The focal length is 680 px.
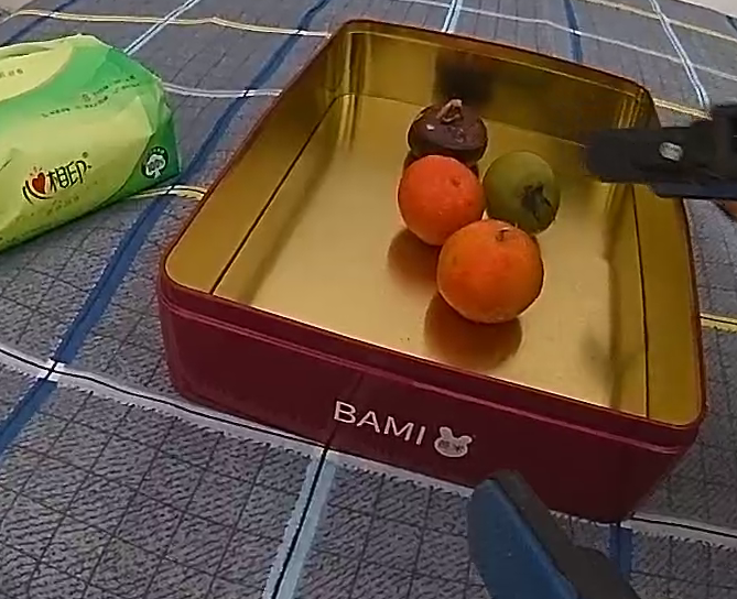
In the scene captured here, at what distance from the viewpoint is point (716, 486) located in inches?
8.83

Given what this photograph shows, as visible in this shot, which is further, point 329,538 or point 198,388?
point 198,388

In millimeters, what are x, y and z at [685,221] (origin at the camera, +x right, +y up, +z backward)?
(127, 29, -247)

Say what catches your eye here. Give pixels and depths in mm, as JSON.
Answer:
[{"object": "green tissue pack", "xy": [22, 153], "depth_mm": 249}, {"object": "green fruit", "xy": [523, 192], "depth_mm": 287}, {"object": "dark brown fruit", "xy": [448, 131], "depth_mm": 332}]

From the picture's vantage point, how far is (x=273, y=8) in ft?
1.629

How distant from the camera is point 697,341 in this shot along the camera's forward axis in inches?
8.03

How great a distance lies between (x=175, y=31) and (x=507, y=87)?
0.812ft

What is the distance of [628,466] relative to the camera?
189 millimetres

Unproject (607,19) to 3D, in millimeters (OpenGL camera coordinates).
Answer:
(234, 252, -568)

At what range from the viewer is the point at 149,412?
21.8cm

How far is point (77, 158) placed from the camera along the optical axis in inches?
10.37

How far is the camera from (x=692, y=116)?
1.436 feet

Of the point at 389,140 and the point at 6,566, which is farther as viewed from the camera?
the point at 389,140

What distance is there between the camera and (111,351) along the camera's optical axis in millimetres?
236

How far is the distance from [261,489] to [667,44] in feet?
1.767

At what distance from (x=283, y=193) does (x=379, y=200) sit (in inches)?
1.81

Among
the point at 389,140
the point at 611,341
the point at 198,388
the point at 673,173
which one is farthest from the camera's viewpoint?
the point at 389,140

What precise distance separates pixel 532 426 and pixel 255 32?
0.374 metres
